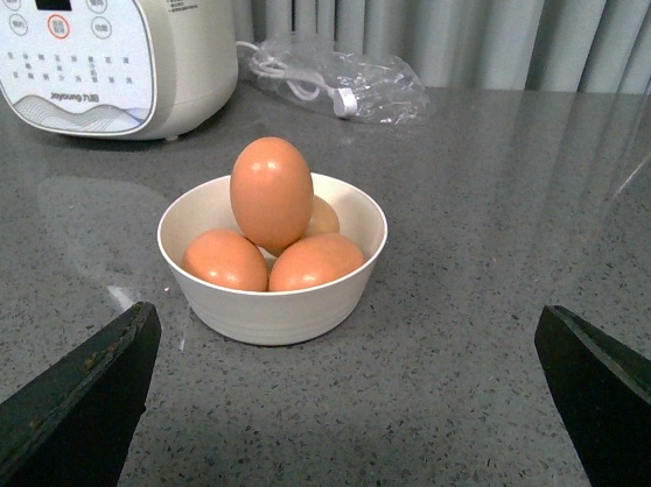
Image vertical correction to aim the gripper at the white bowl at (267, 318) - Down.
distance from fingertips to the egg at (271, 193) - 13.0 centimetres.
the white bowl at (267, 318) sideways distance from gripper - 2.3 centimetres to the left.
